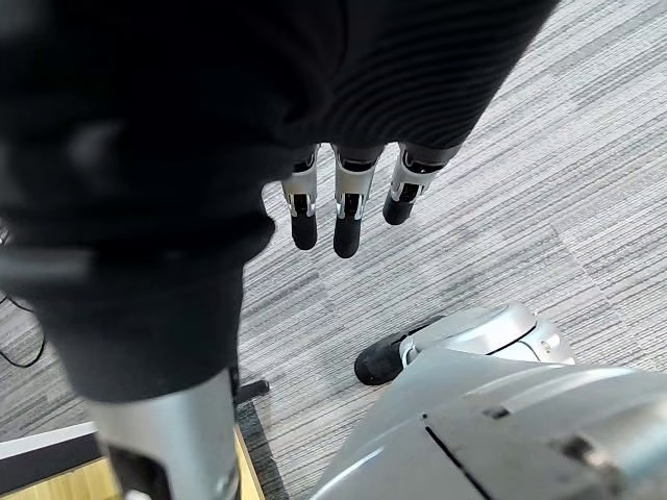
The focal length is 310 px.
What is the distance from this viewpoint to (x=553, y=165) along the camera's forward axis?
499mm

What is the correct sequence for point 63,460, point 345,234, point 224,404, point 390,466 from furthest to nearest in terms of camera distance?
point 63,460
point 345,234
point 390,466
point 224,404

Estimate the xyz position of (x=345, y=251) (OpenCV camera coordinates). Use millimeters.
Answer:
(14, -6, 202)

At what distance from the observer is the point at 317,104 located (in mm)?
58

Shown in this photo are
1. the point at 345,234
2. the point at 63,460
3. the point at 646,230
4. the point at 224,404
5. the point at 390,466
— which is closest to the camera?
the point at 224,404

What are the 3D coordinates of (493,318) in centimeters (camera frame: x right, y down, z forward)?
(15.5, 5.2, 28.8)

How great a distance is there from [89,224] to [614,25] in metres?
0.80

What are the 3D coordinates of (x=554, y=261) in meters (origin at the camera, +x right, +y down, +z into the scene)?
(0.353, 0.001, 0.478)

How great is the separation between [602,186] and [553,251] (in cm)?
12.4

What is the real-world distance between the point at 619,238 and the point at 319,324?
0.48 meters

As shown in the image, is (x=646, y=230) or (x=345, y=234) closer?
(x=345, y=234)

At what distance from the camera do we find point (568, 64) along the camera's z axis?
51.6 centimetres

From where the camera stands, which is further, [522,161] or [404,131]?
[522,161]

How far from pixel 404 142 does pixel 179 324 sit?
77 mm

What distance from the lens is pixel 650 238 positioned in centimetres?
44.9

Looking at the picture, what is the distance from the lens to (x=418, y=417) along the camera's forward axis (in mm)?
123

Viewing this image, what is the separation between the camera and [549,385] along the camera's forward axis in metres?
0.10

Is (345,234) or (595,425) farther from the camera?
(345,234)

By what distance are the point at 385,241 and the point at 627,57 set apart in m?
0.49

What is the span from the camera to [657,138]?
0.47m

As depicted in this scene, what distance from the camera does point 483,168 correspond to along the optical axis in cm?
52.7

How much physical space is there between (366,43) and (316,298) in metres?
0.53

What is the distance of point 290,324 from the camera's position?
574 mm
